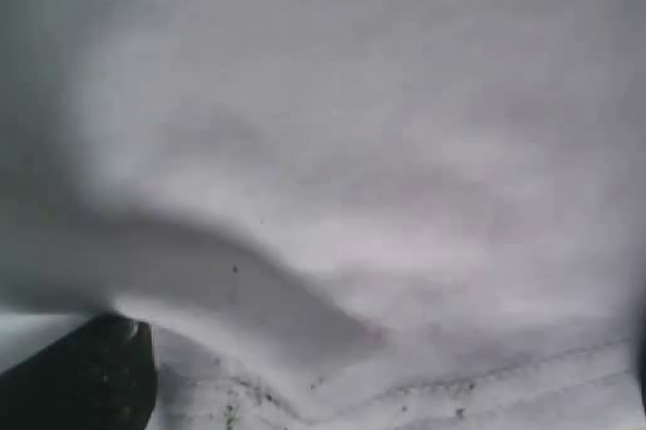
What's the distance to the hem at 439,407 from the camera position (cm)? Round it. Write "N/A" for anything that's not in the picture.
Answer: Measured from the camera, the hem at 439,407 is 13 cm away.
